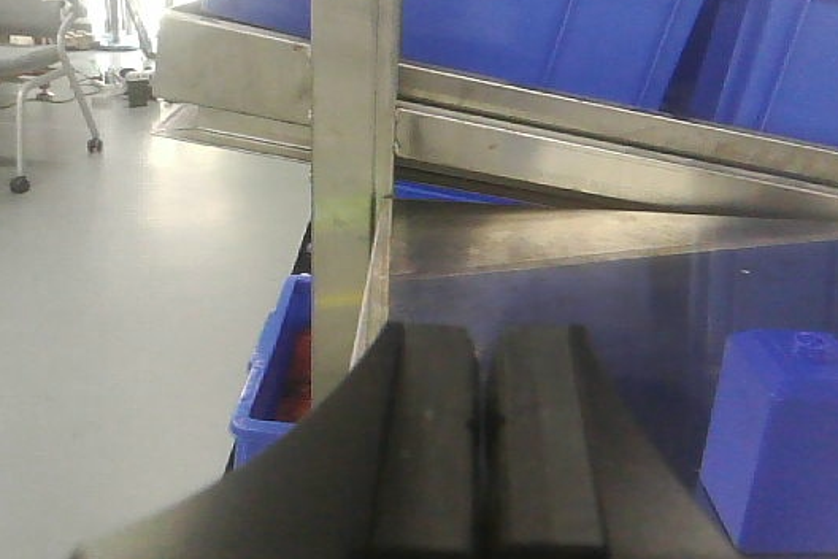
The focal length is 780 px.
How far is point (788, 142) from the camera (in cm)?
68.2
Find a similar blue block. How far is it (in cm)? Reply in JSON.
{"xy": [799, 408], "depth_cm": 27.9}
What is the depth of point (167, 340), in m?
1.669
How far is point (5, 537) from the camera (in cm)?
115.5
